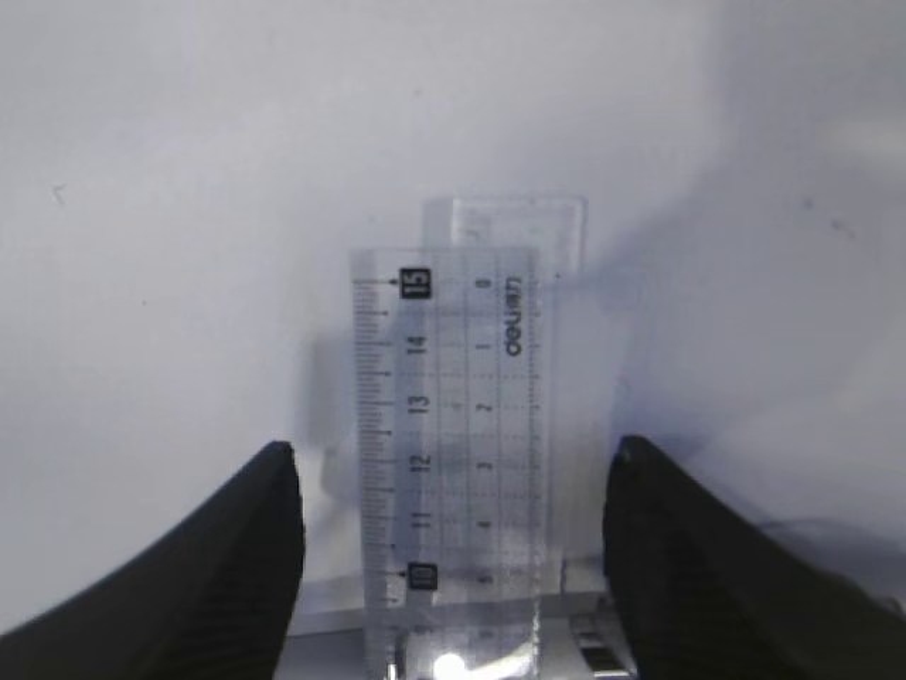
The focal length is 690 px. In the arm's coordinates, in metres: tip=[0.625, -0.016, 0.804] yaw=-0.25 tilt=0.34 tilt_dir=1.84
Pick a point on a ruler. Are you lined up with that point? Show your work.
Ruler: pixel (452, 424)
Spot straight below the gripper: (449, 458)
Offset right in the image ≈ 0.001 m
Offset up in the image ≈ 0.008 m
Image right, in the arm's axes = (cos(yaw), sin(yaw)) = (cos(-0.25), sin(-0.25)) = (0.969, -0.247)
Image up, in the arm's axes = (-sin(yaw), cos(yaw)) = (0.247, 0.969)
Move = offset right × image right + offset up × image up = 0.001 × (0.969, -0.247) + 0.008 × (0.247, 0.969) = (0.003, 0.008) m
Target = tip + move = (0.625, -0.016) + (0.003, 0.008) = (0.628, -0.008) m
Length of the move = √(0.003² + 0.008²) = 0.009 m
Lined up (within 0.02 m)? 0.009 < 0.02, so yes
